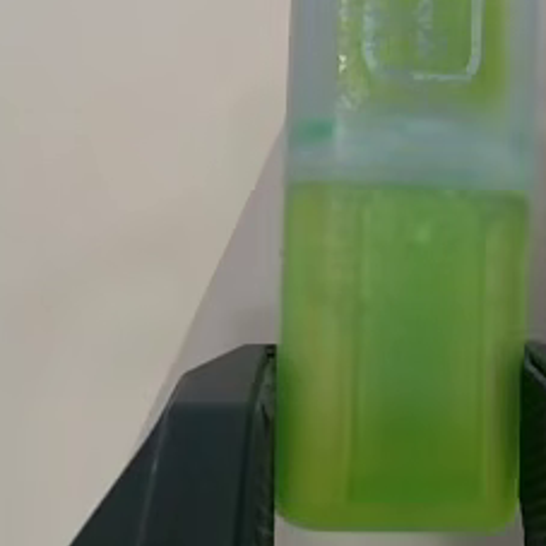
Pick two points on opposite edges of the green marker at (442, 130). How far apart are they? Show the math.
Actual size ≈ 2.4 cm
Opposite edges: (288, 125), (533, 133)
Size in the image = sqrt((533 - 288)^2 + (133 - 125)^2) = 245 px
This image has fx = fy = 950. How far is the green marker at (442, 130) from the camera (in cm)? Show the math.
Distance from the camera = focal length * actual size / size in the image = 950 * 2.4 / 245 = 9.3 cm
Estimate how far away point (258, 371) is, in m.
0.087
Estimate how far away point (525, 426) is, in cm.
9.1
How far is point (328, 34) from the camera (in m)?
0.093
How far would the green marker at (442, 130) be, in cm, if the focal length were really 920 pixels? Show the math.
Distance from the camera = focal length * actual size / size in the image = 920 * 2.4 / 245 = 9.0 cm
